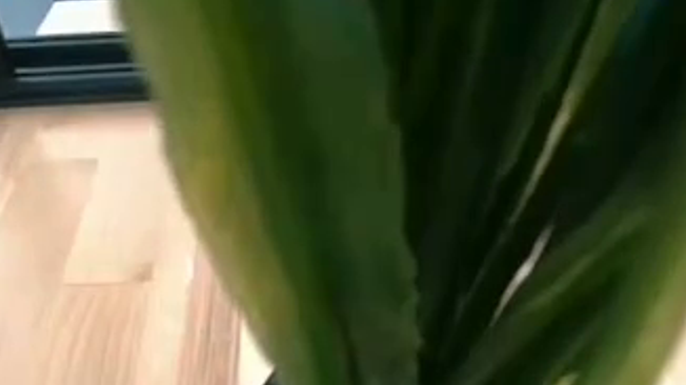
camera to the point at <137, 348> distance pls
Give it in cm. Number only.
29.1
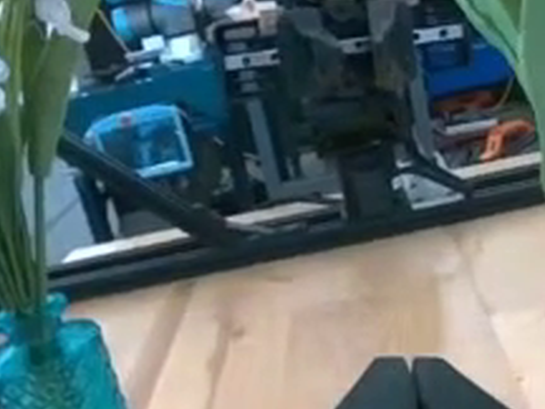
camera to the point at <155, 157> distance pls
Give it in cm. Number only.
256.5
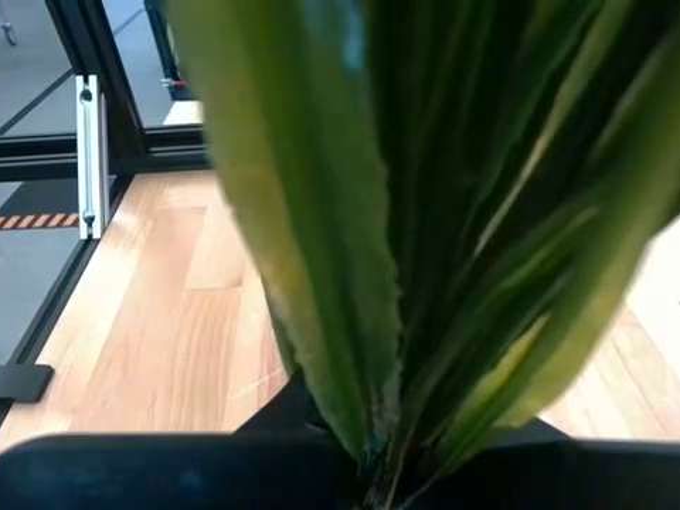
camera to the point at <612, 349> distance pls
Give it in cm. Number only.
30.0
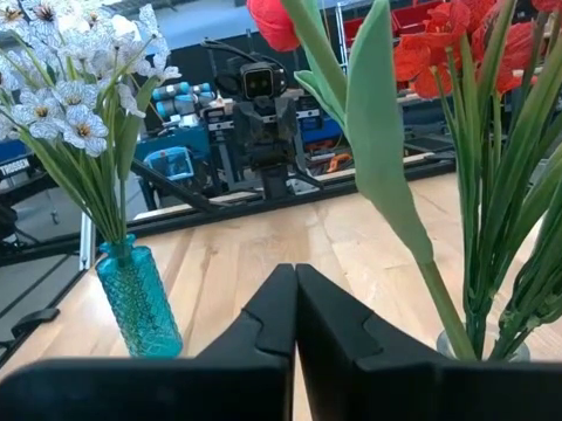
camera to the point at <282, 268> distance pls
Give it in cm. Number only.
10.3
